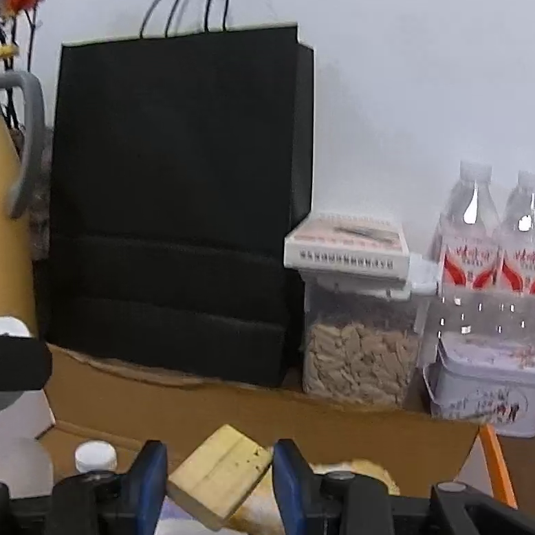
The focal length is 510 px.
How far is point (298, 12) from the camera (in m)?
0.46
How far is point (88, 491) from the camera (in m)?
0.09
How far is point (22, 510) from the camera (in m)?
0.09
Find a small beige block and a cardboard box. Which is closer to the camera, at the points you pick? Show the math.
Small beige block: at (209, 485), depth ≈ 13.6 cm
Cardboard box: at (121, 405), depth ≈ 36.4 cm
Compare the depths: 13.6 < 36.4
Answer: small beige block
